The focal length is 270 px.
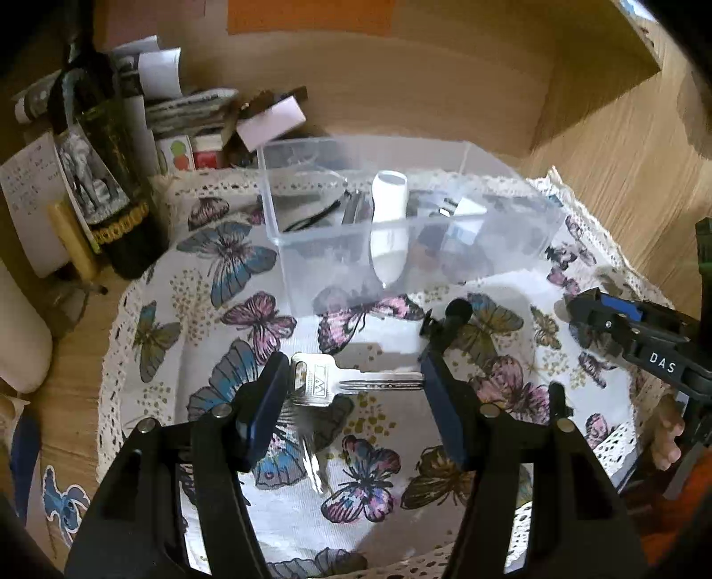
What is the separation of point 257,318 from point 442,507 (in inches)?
6.60

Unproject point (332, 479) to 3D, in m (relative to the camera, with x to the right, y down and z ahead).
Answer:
(-0.013, 0.101, 0.119)

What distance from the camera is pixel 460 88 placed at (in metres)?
0.31

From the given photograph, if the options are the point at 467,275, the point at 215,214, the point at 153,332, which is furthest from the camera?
the point at 215,214

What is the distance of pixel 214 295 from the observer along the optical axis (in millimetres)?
188

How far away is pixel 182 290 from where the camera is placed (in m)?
0.19

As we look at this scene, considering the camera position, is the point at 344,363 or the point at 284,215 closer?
the point at 344,363

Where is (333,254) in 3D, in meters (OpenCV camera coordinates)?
(-0.012, -0.018, 0.149)

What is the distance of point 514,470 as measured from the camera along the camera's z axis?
0.05 meters

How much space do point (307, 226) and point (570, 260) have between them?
0.33 m

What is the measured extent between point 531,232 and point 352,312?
6.64 inches

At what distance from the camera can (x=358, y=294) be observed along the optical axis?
186 millimetres

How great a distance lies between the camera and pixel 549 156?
36.3cm

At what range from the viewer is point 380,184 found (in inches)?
10.05

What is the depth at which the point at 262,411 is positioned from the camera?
3.09 inches

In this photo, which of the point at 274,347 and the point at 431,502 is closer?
the point at 431,502

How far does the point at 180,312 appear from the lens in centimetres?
17.4

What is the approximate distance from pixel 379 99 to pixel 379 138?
11.6cm

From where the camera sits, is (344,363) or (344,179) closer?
(344,363)

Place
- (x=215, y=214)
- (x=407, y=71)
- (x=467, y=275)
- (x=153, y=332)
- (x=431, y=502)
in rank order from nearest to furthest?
(x=431, y=502) < (x=153, y=332) < (x=467, y=275) < (x=215, y=214) < (x=407, y=71)

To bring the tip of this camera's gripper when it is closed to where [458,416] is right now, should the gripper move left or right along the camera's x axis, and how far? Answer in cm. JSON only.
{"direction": "right", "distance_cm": 3.2}

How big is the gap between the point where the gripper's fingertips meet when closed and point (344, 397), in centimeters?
3.6

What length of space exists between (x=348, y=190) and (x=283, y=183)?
0.07 m

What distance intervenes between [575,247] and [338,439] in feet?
1.28

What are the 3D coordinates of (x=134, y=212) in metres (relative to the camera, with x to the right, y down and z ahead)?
(-0.186, -0.063, 0.166)

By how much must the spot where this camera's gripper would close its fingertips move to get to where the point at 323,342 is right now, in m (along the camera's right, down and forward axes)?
(-0.021, 0.001, 0.044)

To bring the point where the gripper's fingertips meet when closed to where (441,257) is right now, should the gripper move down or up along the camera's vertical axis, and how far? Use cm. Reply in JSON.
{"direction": "up", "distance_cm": 5.6}
